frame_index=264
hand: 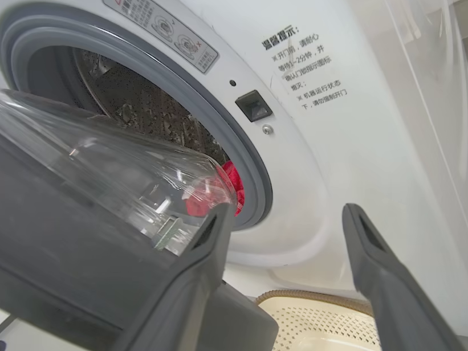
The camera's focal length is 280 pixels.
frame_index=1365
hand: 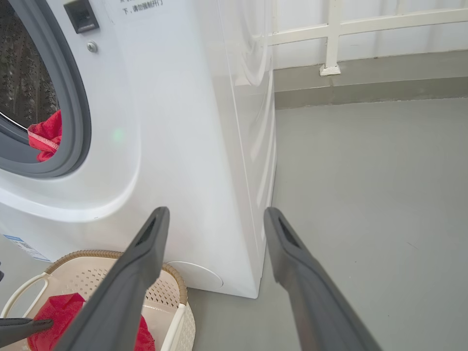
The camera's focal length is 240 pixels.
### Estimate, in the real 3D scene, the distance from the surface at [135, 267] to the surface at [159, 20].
Roughly 148mm.

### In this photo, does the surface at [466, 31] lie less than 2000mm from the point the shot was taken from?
Yes

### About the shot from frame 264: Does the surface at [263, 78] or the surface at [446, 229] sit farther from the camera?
The surface at [446, 229], I'd say.

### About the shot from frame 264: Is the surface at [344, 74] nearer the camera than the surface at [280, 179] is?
Yes

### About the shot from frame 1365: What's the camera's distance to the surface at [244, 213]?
It's about 286mm away.

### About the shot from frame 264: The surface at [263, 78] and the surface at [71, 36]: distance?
About 171mm apart.

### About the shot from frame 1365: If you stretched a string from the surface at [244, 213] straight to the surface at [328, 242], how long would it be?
About 302mm, straight-line.

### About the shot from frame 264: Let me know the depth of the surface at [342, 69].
Maybe 138mm.

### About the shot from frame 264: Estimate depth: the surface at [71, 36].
The camera is 236mm from the surface at [71, 36].

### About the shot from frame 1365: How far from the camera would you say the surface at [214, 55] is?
172mm.

